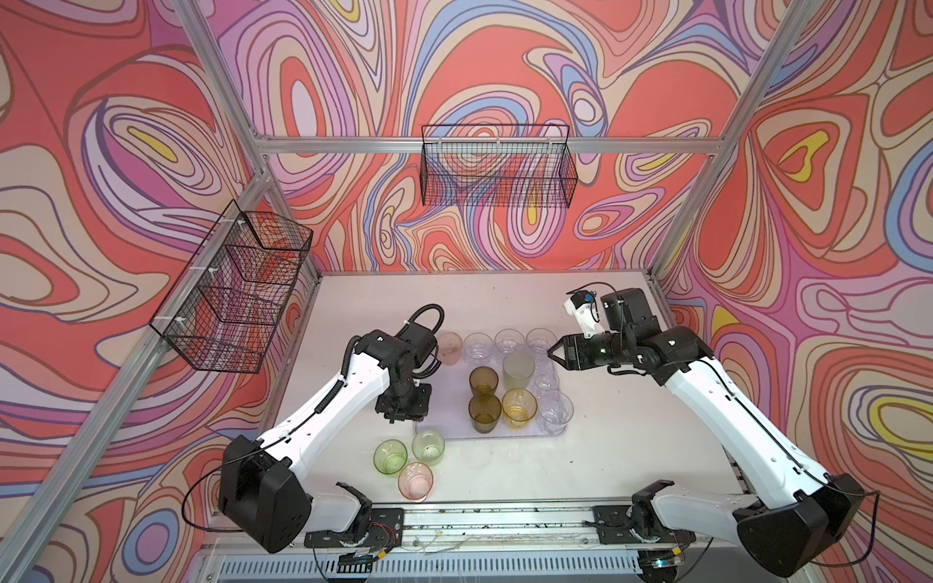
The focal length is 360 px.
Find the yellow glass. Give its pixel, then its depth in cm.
(519, 406), 90.6 cm
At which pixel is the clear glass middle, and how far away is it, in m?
(478, 347), 0.993 m
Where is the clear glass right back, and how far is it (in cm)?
(537, 340), 98.6 cm
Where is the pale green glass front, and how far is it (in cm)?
(519, 367), 87.5 cm
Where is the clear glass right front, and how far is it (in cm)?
(556, 410), 92.2 cm
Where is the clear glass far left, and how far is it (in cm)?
(508, 341), 99.9 cm
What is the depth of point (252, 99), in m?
0.839
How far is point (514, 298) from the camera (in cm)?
115.5
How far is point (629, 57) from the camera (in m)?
0.792
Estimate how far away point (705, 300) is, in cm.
101.1
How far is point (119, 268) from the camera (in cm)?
57.2
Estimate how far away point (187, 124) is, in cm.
71.2
